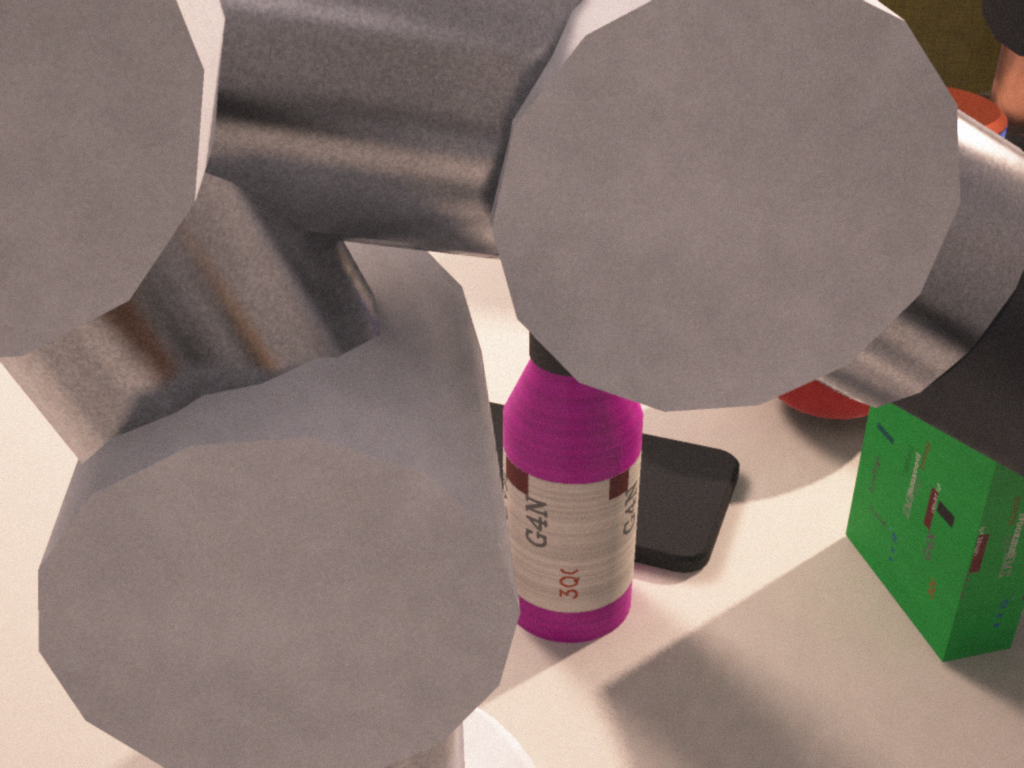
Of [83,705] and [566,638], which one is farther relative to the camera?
[566,638]

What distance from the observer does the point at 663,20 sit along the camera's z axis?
0.630 feet

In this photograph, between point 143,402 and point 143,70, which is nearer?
point 143,70

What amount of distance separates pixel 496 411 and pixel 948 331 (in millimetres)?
310

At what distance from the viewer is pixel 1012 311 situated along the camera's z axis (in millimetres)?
240

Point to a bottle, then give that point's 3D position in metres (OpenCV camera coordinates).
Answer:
[570,500], at (0.019, 0.038, 0.385)

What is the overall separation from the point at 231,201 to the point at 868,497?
0.319 meters

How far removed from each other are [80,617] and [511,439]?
19.7 centimetres

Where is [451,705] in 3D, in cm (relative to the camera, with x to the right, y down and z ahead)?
(-1.2, 6.3, 22.7)

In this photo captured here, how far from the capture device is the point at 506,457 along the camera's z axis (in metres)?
0.395

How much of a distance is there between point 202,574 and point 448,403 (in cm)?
5.6

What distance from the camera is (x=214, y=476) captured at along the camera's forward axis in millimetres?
193

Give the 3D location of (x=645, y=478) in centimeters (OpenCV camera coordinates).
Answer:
(5.6, 4.0, 48.8)

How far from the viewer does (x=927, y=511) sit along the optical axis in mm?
406

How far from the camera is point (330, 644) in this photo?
0.707 feet

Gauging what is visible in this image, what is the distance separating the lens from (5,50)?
153 millimetres

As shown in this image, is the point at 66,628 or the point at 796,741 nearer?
the point at 66,628

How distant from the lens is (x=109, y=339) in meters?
0.192
